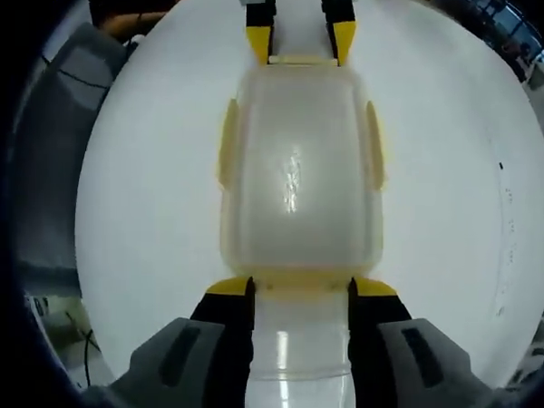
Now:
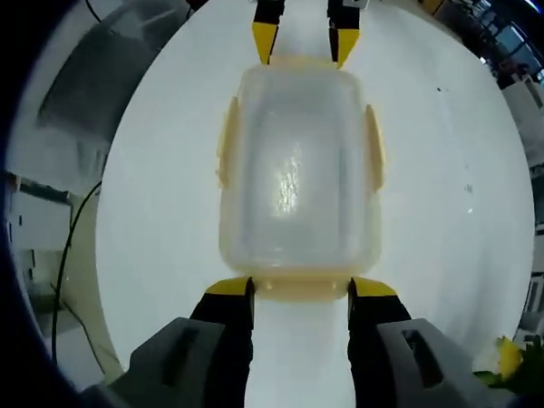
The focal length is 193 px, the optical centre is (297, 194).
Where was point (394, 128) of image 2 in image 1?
[436, 299]
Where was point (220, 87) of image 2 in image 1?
[153, 262]
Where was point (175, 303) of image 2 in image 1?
out of view
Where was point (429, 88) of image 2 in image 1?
[489, 170]
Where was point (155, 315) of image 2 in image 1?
out of view
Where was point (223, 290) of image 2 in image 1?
on the gripper
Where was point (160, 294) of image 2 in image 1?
out of view
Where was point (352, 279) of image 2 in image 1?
on the gripper
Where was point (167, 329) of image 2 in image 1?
on the gripper
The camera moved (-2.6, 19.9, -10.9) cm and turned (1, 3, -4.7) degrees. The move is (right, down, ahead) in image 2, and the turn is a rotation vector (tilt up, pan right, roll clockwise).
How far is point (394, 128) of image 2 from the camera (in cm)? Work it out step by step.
Match in image 1: (436, 299)
Lens distortion: too large to triangulate
Depth by eye: about 23.3 cm
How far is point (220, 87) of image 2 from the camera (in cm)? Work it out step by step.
Match in image 1: (153, 262)
Lens distortion: too large to triangulate
Depth by eye: about 22.3 cm
